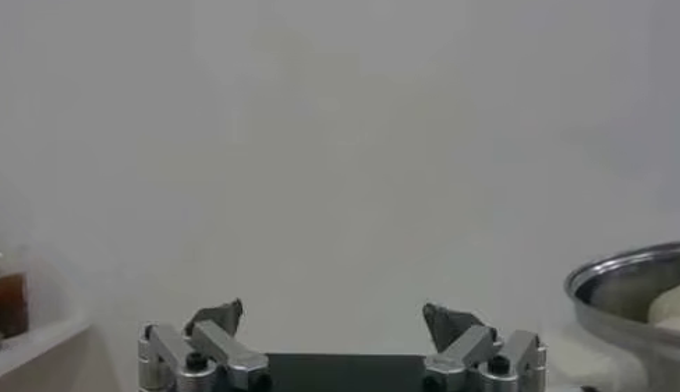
How far is the spot at (184, 73) from where the picture was taken, in centimetres? Roughly is fine.
Answer:
about 65 cm
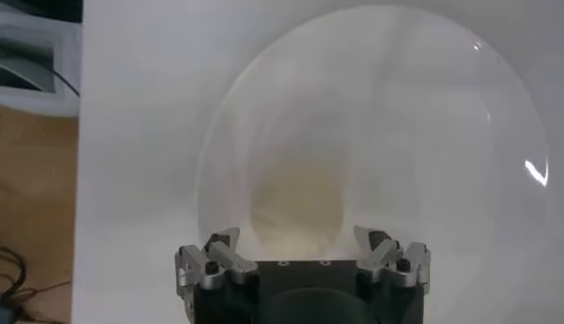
How far is the spot at (149, 59) from where the picture was taken, in centimetres? Roughly is fine.
Answer:
about 24 cm
